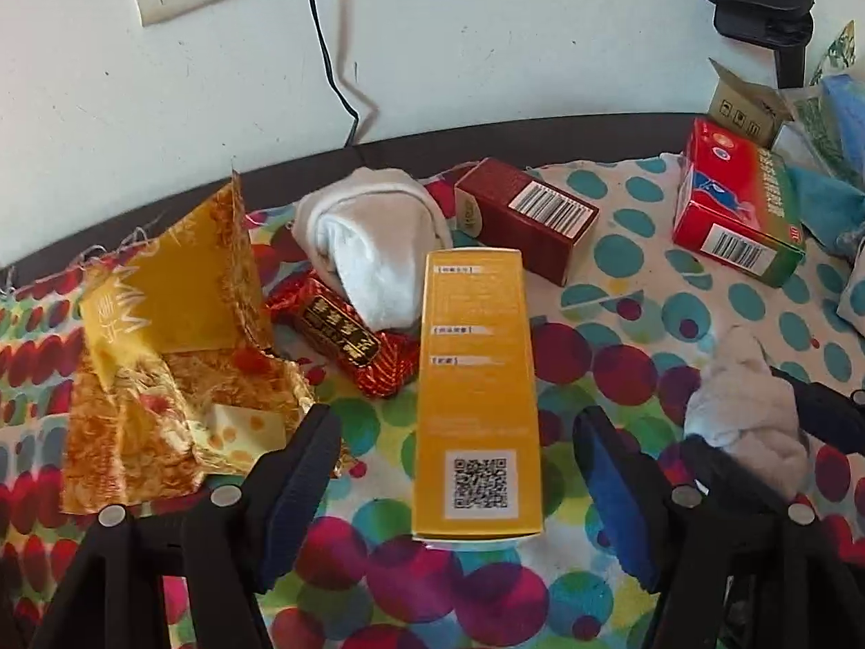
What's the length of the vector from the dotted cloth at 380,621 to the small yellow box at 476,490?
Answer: Best guess: 2.8 inches.
